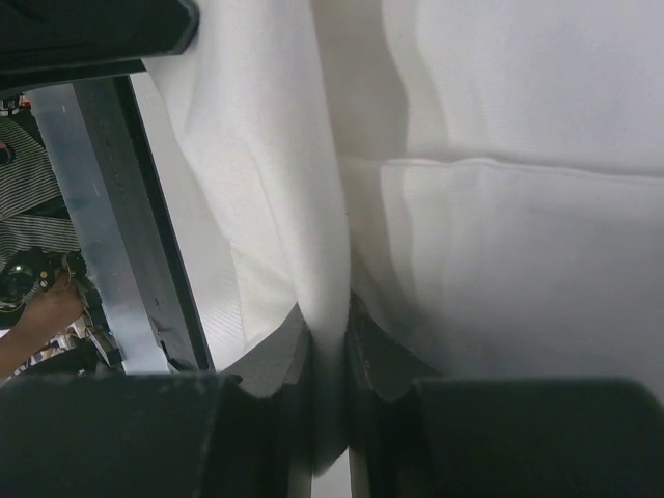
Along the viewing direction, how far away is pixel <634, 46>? 66 millimetres.
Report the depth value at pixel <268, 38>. 103 millimetres.
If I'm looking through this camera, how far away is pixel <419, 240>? 114 millimetres.
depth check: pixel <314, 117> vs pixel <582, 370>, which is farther Pixel <314, 117>.
